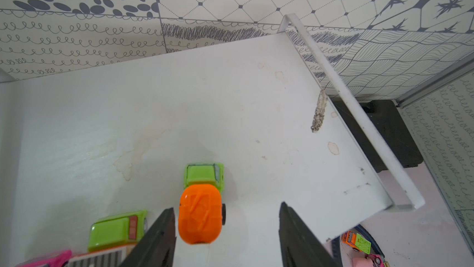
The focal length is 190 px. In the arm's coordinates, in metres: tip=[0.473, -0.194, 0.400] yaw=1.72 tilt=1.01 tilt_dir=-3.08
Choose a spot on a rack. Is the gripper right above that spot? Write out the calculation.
Rack: pixel (167, 113)
Where the gripper would land: (224, 220)
Gap right in the picture ≈ -0.049 m
Gap up in the picture ≈ 0.080 m
Picture right, in the arm's axes = (cos(yaw), sin(yaw)) = (cos(1.72), sin(1.72)) = (-0.149, 0.989)
Picture up, in the arm's axes = (-sin(yaw), cos(yaw)) = (-0.989, -0.149)
Move = gap right × picture right + gap up × picture up = -0.049 × (-0.149, 0.989) + 0.080 × (-0.989, -0.149) = (-0.072, -0.060) m
New position = tip + move = (0.473, -0.194) + (-0.072, -0.060) = (0.401, -0.254) m
Length of the move = √((-0.072)² + (-0.060)²) = 0.094 m
Lined up (within 0.02 m)? 0.094 ≥ 0.02, so no
